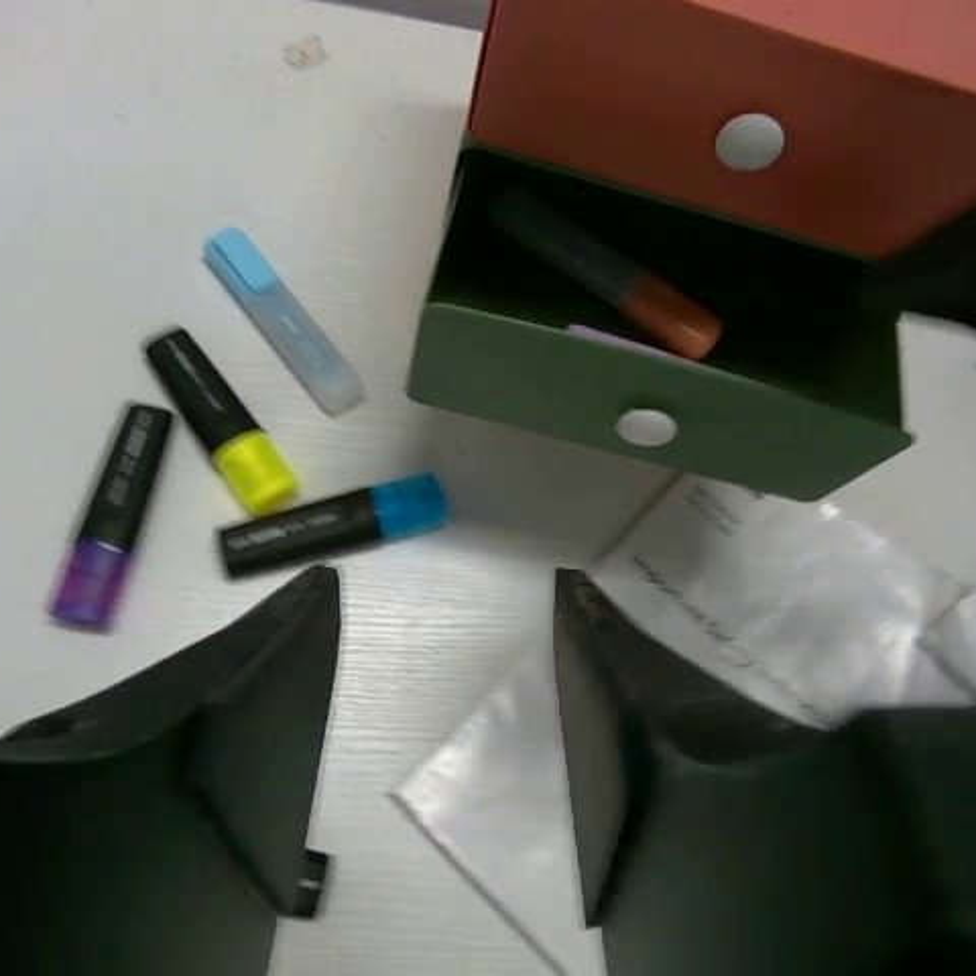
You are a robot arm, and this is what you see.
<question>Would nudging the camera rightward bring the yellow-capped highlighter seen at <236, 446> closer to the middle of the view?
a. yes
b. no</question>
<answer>b</answer>
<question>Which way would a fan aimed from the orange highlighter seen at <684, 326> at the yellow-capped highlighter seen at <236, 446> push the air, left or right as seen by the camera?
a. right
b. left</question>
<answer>b</answer>
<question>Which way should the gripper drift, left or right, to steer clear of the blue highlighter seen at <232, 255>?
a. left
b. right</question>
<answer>b</answer>
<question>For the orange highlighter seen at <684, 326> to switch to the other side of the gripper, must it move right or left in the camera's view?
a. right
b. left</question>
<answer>b</answer>
